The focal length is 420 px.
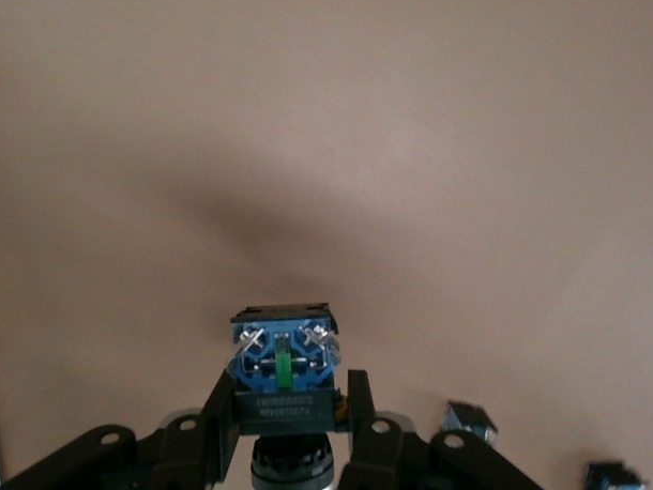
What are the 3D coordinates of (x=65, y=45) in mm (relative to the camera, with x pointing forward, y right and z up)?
(281, -179, 137)

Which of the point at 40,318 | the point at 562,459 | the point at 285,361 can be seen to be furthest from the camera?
the point at 562,459

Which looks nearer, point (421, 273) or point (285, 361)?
point (285, 361)

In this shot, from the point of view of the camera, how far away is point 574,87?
29.5 centimetres

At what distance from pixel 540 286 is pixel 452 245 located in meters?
0.079

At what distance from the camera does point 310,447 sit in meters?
0.137

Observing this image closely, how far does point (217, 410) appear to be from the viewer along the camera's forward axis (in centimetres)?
12.7

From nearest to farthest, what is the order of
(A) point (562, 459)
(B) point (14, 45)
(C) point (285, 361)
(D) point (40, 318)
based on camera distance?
(C) point (285, 361), (B) point (14, 45), (D) point (40, 318), (A) point (562, 459)

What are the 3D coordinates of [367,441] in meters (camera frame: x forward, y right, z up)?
(0.110, 0.011, -0.052)

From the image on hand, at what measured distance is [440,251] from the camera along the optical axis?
0.317m

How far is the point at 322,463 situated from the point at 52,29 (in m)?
0.321

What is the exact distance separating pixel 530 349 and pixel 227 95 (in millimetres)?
306

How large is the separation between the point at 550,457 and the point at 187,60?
0.433m

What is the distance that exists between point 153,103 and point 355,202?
160 mm

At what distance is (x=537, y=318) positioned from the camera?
330mm

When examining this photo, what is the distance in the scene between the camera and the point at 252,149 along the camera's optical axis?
298 mm

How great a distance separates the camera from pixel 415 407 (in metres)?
0.343

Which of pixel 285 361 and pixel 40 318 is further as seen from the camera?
pixel 40 318

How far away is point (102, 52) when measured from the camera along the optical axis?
0.927 ft

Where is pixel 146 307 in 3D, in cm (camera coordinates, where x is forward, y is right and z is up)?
(32.0, -14.0, -4.9)

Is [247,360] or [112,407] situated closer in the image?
[247,360]

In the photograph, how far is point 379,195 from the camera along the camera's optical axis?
307mm

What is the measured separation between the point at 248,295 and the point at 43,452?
0.732ft
